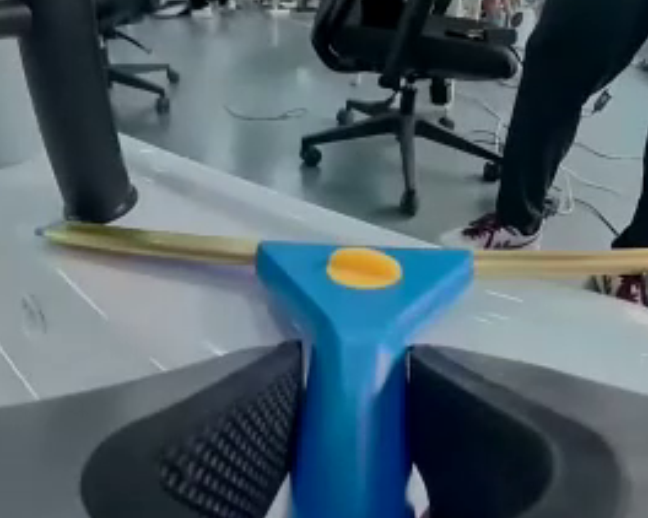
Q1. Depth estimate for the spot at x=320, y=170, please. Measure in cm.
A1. Around 116.1 centimeters.

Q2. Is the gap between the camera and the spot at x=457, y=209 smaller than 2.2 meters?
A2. Yes.

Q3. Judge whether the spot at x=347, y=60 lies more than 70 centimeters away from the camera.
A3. Yes.

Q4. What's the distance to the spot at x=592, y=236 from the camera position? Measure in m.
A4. Around 0.966 meters.

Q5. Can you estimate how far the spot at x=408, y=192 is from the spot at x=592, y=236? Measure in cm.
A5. Around 58.4 centimeters.

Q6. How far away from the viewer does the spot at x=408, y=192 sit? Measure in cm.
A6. Around 101.1 centimeters.

